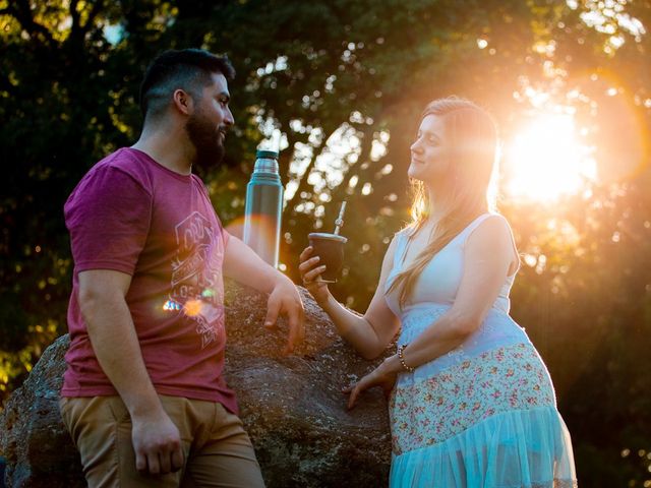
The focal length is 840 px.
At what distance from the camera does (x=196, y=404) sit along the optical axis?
108 inches

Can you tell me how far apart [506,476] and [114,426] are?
4.80ft

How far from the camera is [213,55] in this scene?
304cm

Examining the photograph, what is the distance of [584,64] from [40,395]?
13738 millimetres

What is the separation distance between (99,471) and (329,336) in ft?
5.35

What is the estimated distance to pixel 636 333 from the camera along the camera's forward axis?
15.2m

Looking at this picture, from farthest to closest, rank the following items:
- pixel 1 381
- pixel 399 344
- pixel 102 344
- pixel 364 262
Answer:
pixel 364 262 > pixel 1 381 > pixel 399 344 > pixel 102 344

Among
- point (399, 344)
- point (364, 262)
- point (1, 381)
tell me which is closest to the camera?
point (399, 344)

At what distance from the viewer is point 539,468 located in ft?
10.4

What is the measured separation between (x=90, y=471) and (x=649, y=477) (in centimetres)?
1520

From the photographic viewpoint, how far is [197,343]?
2812mm

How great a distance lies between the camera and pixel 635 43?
50.0 ft

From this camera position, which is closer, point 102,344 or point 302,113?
point 102,344

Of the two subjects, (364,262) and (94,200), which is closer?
(94,200)

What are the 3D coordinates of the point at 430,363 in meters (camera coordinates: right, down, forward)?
(0.42, 0.48, 3.38)

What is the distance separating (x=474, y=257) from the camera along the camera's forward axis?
3.32m

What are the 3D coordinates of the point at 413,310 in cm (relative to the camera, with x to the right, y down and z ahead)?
(37, 28, 353)

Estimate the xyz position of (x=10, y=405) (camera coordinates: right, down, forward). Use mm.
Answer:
(-1528, 782, 4070)

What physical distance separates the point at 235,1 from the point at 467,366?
12.6 meters

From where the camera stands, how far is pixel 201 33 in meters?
14.3

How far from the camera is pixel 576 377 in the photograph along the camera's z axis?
15.8m

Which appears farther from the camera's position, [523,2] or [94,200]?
[523,2]

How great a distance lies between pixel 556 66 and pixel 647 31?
5.72ft
